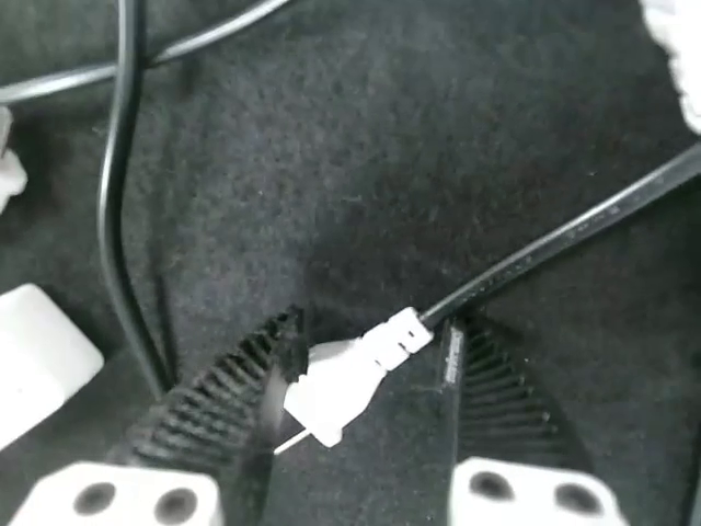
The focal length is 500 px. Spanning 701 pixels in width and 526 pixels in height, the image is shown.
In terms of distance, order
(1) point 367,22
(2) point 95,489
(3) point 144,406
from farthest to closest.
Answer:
(3) point 144,406
(1) point 367,22
(2) point 95,489

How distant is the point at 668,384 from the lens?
114 mm

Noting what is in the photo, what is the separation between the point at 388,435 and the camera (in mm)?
136

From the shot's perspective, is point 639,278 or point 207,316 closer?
point 639,278

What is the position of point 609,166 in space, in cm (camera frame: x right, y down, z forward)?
(5.3, -1.8, 10.0)

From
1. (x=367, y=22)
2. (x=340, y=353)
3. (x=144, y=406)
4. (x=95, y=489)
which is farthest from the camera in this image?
(x=144, y=406)

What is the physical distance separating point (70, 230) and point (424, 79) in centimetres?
9.6

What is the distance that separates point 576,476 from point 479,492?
1.5cm

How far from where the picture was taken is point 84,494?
7.4cm

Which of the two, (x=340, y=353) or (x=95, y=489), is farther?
(x=340, y=353)

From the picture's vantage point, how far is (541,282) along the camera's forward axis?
0.365 ft

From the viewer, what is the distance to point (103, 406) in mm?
150

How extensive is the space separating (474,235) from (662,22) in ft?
0.169

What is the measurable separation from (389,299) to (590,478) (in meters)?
0.057

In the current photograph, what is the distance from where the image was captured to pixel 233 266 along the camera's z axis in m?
0.125

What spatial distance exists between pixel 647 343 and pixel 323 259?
2.98 inches

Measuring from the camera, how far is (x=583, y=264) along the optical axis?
0.355 ft

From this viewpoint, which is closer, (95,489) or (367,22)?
(95,489)

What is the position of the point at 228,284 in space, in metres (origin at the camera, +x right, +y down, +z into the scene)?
(-0.030, 0.007, 0.127)

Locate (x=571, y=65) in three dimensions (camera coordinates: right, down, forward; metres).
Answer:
(0.043, -0.036, 0.095)

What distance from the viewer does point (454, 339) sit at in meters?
0.110

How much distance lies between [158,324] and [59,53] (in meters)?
0.070

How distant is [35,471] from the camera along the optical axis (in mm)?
168
